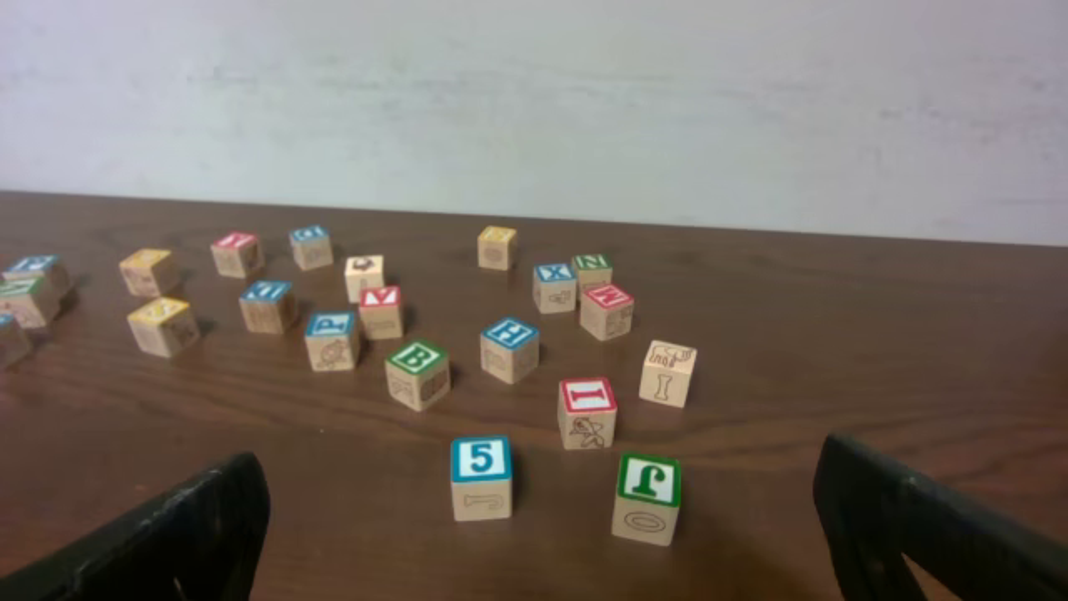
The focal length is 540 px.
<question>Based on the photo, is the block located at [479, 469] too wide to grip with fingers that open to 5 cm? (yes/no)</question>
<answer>No.</answer>
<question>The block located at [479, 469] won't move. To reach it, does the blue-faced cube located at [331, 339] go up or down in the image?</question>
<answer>down</answer>
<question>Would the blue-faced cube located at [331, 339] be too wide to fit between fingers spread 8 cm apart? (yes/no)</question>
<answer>No.</answer>
